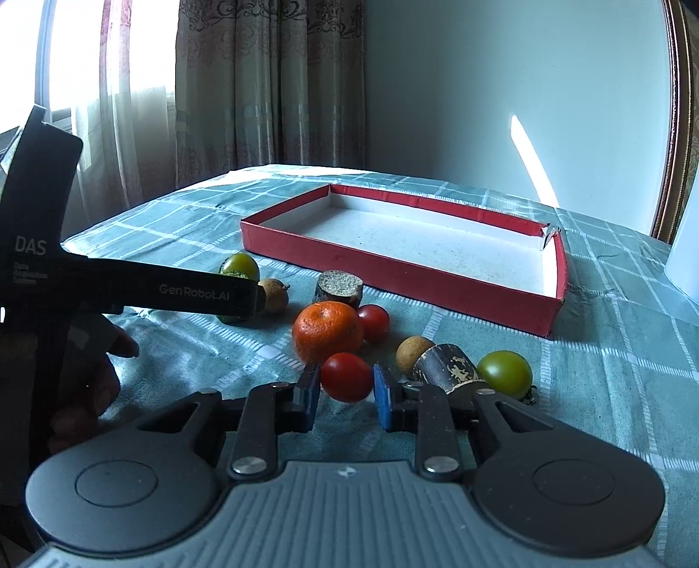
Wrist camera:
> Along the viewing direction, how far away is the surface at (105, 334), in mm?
148 mm
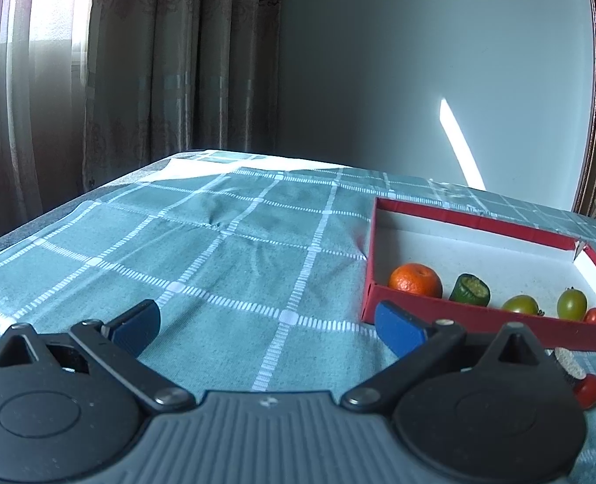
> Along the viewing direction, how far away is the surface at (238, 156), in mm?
644 mm
